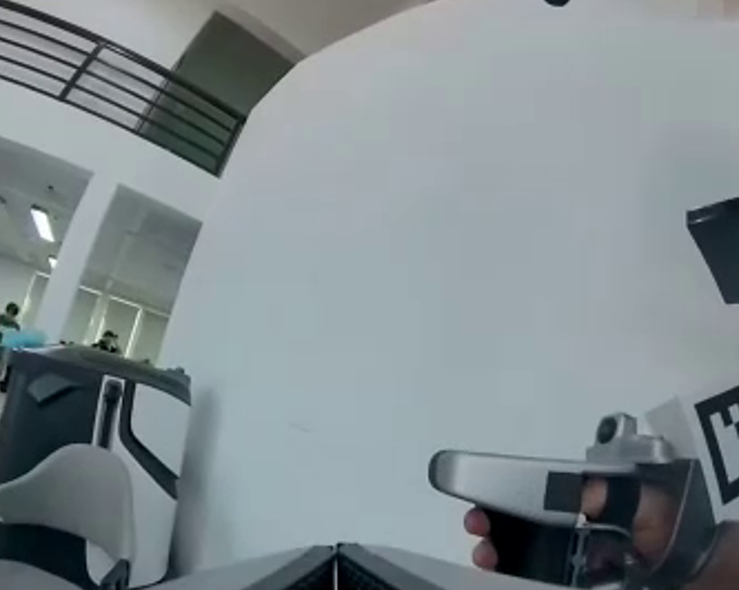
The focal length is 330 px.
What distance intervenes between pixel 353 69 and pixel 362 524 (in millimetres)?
2034

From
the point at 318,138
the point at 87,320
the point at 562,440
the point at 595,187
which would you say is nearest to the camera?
the point at 562,440

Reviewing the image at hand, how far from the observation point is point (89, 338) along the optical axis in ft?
14.332

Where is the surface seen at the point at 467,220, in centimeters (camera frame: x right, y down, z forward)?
(22.6, -17.6, 79.0)

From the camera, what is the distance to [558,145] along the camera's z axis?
705mm

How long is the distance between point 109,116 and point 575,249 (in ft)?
11.492

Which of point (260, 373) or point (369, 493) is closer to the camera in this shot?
point (369, 493)

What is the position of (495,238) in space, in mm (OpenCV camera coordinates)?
(268, -125, 718)

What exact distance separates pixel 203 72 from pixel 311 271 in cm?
357.0

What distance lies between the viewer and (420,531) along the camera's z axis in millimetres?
525

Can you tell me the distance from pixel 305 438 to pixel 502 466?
2.603 ft

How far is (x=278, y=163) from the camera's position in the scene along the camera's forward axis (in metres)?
1.889

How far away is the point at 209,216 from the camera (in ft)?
8.721

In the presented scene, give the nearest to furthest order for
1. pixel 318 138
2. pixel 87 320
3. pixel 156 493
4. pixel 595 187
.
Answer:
pixel 595 187
pixel 156 493
pixel 318 138
pixel 87 320

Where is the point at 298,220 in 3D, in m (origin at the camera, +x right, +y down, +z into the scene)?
(-0.288, -0.315, 1.388)

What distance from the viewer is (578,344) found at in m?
0.515

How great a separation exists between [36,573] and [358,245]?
4.447 ft

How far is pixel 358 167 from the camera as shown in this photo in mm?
1234

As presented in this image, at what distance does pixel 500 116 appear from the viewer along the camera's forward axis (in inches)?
33.91

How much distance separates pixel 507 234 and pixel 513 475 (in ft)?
2.096

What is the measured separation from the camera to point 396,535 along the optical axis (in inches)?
21.60

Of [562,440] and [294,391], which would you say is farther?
[294,391]

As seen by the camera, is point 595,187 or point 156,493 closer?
point 595,187
